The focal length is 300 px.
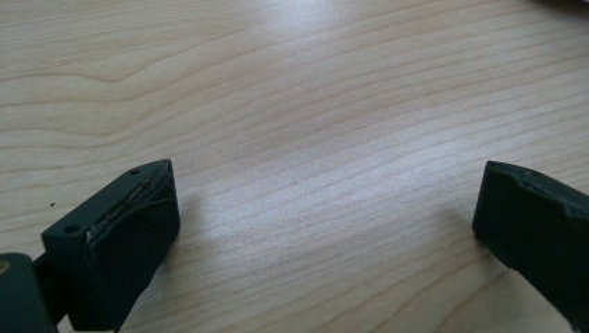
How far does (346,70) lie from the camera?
0.121 metres

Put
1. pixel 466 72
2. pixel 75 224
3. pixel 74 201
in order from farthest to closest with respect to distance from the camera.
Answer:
1. pixel 466 72
2. pixel 74 201
3. pixel 75 224

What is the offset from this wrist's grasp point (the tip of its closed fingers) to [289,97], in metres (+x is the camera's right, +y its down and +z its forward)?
(-0.012, -0.028, 0.004)

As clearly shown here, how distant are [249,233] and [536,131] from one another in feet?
0.359

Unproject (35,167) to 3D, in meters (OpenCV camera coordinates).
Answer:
(-0.090, 0.000, 0.104)

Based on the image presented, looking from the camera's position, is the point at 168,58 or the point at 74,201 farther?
the point at 168,58

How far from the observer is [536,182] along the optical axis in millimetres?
70

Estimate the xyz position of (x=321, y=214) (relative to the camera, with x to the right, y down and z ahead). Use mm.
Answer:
(9, 15, 97)

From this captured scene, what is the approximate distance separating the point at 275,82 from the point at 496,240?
90 millimetres

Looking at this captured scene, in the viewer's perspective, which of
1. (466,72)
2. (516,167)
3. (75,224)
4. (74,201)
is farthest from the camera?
(466,72)

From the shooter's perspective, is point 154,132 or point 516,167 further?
point 154,132

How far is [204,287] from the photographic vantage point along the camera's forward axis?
0.290 feet

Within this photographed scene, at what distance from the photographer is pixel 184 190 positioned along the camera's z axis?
101 mm

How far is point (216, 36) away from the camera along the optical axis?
129 millimetres

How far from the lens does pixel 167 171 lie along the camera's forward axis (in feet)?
0.253

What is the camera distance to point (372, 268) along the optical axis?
0.297 feet

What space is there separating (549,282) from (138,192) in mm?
93

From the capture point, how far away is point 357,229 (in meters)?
0.095

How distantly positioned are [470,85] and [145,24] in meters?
0.140

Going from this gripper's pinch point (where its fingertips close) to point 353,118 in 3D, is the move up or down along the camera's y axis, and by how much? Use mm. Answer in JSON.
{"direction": "up", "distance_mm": 20}

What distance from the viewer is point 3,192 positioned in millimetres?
101

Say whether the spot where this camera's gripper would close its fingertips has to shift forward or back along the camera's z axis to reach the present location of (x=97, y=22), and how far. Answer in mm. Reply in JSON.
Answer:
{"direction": "forward", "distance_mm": 21}

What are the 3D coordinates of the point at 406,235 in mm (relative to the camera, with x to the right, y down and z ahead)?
(35, 22, 95)

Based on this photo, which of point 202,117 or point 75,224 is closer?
point 75,224

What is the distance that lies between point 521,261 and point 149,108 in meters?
0.126

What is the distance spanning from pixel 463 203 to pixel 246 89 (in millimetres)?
87

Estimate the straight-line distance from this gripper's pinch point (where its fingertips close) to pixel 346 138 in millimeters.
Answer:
15
